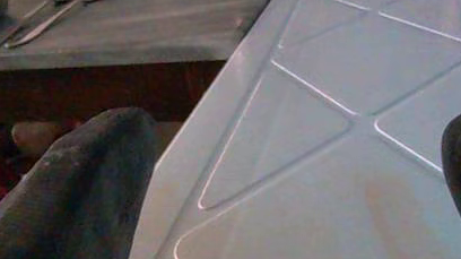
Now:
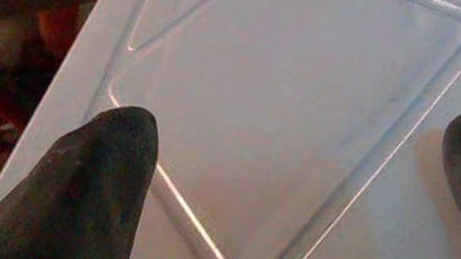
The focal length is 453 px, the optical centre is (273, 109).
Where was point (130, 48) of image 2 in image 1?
[200, 205]
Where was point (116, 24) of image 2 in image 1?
[190, 174]
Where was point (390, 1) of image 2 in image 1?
out of view
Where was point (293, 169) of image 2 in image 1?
out of view
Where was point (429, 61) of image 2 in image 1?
out of view
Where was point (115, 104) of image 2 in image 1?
out of view
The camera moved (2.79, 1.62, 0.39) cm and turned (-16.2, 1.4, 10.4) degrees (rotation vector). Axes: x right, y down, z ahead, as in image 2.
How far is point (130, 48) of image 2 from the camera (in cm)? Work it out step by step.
Match in image 1: (200, 205)
Lens distortion: small
Without the rotation = (200, 205) rotated by (16.2, -1.4, -10.4) degrees = (197, 89)
Disparity in x = 197 - 130 = 67 px
Pixels from centre = 197 - 273 = -76 px
Depth = (focal length · move right - pixels from centre · move ahead) / disparity = (453 · 2.79 - (-76) · 0.39) / 67 = (1263.87 - (-29.64)) / 67 = 1293.51 / 67 = 19.3 cm
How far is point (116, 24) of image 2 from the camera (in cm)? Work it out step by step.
Match in image 1: (190, 174)
Lens distortion: small
Without the rotation = (190, 174) rotated by (16.2, -1.4, -10.4) degrees = (180, 61)
Disparity in x = 180 - 116 = 64 px
Pixels from centre = 180 - 273 = -93 px
Depth = (focal length · move right - pixels from centre · move ahead) / disparity = (453 · 2.79 - (-93) · 0.39) / 64 = (1263.87 - (-36.27)) / 64 = 1300.14 / 64 = 20.3 cm
